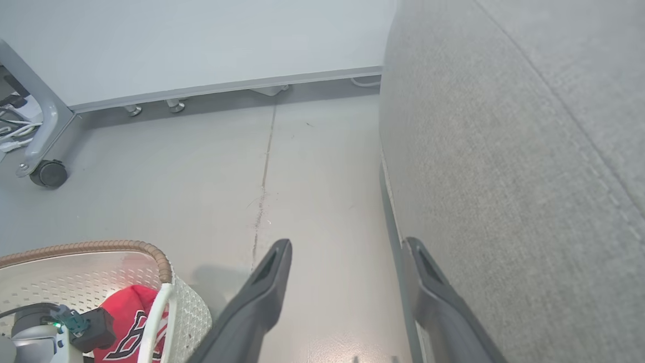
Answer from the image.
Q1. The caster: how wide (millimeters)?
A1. About 60 mm across.

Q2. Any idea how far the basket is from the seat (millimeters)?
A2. They're about 403 mm apart.

